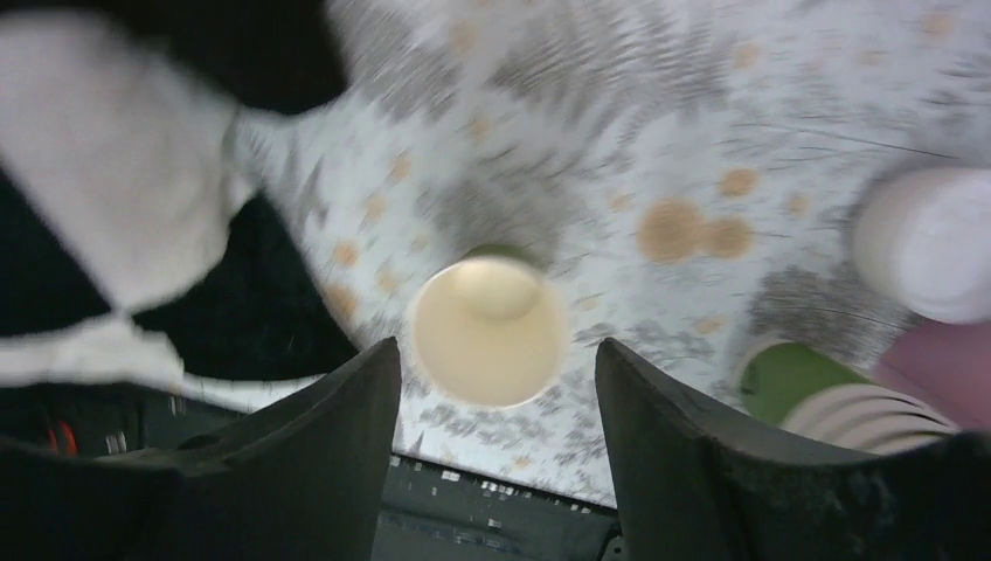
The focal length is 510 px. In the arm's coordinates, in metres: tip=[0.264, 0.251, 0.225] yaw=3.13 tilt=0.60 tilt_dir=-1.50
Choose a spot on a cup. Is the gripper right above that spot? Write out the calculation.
Cup: pixel (490, 339)
Spot straight below the gripper: (519, 226)
Offset right in the image ≈ -0.014 m
Offset up in the image ≈ -0.051 m
Image right, in the arm's axes = (cos(yaw), sin(yaw)) = (cos(3.13), sin(3.13)) = (-1.000, 0.012)
Image up, in the arm's axes = (-sin(yaw), cos(yaw)) = (-0.012, -1.000)
Move = offset right × image right + offset up × image up = -0.014 × (-1.000, 0.012) + (-0.051) × (-0.012, -1.000) = (0.015, 0.051) m
New position = tip + move = (0.264, 0.251) + (0.015, 0.051) = (0.279, 0.302) m
Length of the move = √(0.015² + 0.051²) = 0.053 m
Lined up (within 0.02 m)? 0.053 ≥ 0.02, so no
